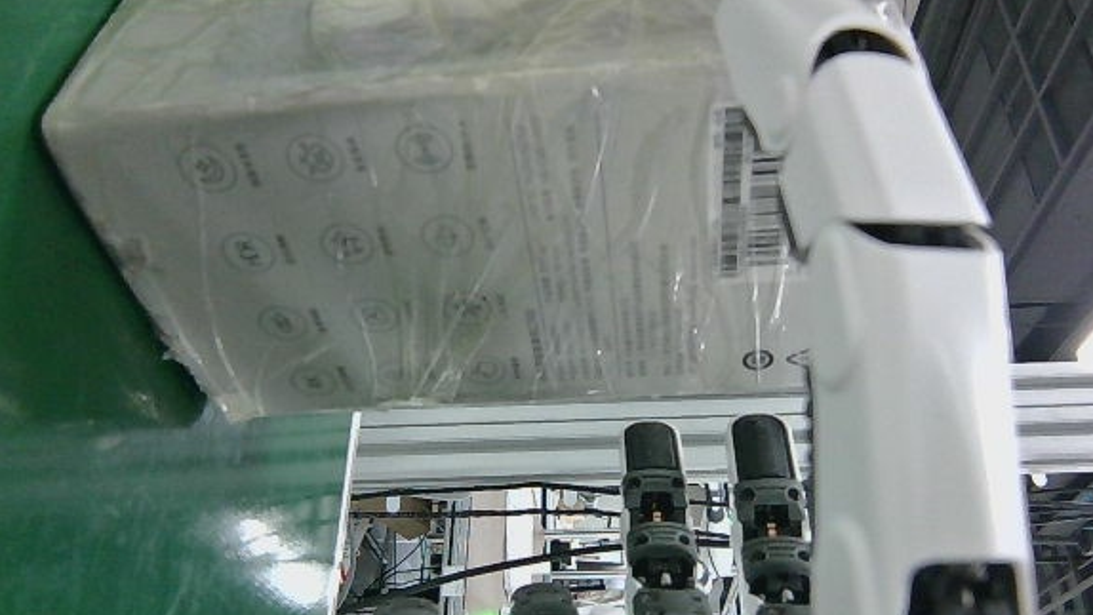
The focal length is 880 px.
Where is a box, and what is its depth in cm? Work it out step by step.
Location: (387, 164)
Endpoints: (65, 176), (759, 156)
Size in pixels = √((759 - 65)² + (176 - 156)²) = 694 px
Actual size ≈ 13.0 cm
Distance = focal length · actual size / size in pixels = 880 · 13.0 / 694 = 16.5 cm
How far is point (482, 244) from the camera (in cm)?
18.0
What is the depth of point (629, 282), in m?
0.189
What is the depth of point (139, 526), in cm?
19.2
